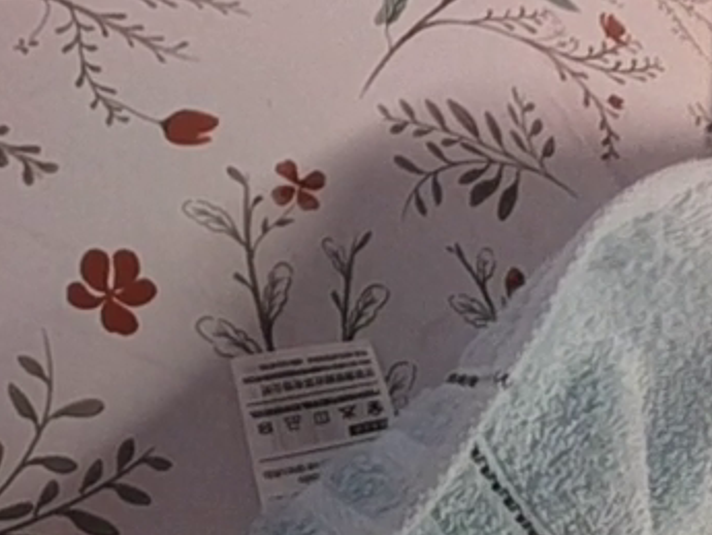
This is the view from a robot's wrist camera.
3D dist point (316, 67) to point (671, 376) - 10cm
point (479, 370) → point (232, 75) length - 9cm
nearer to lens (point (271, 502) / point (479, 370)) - Point (479, 370)
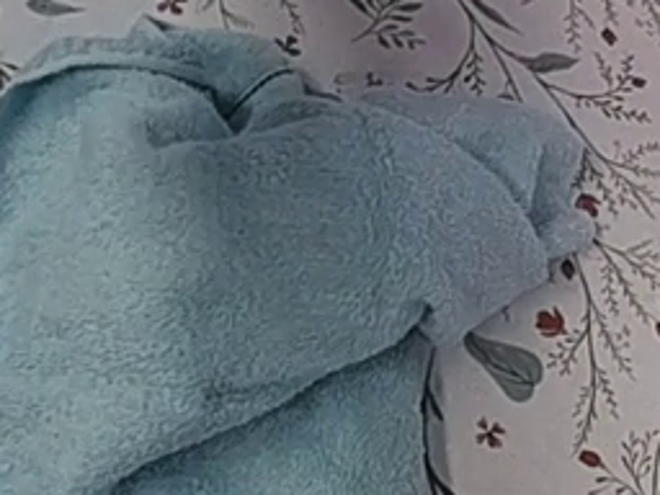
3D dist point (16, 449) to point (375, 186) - 13cm
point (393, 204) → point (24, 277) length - 11cm
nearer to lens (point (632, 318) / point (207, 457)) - Point (207, 457)
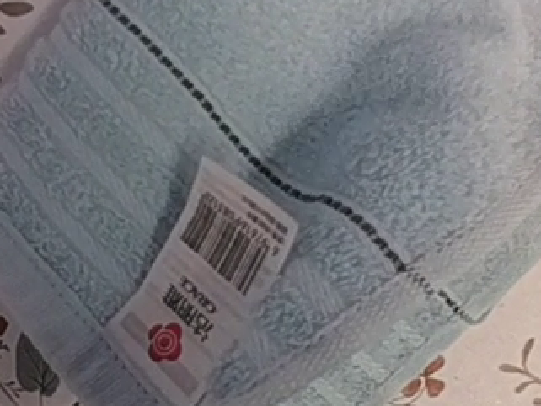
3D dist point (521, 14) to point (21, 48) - 16cm
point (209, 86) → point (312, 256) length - 6cm
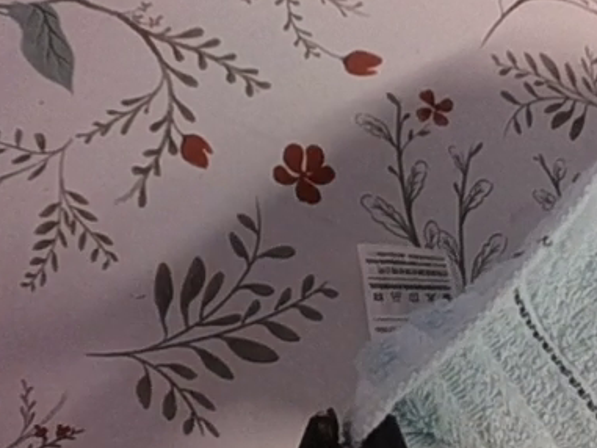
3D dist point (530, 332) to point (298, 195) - 8cm
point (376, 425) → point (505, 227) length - 9cm
